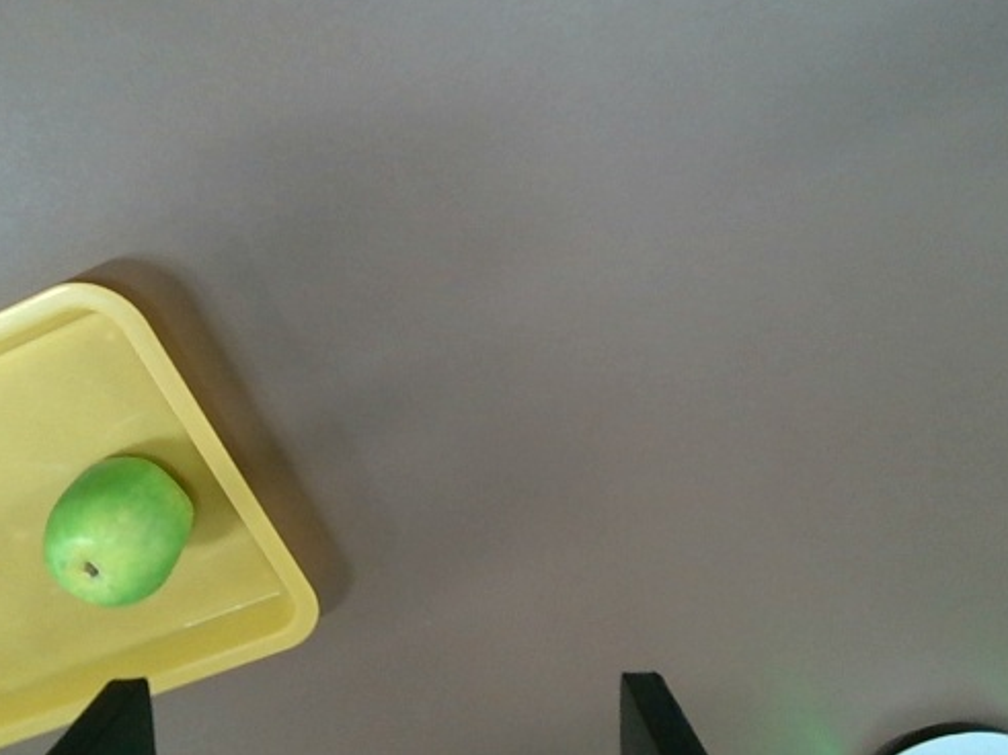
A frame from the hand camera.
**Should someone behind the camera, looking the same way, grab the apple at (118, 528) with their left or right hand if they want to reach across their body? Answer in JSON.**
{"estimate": "right"}

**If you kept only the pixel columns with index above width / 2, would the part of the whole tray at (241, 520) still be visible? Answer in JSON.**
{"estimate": "no"}

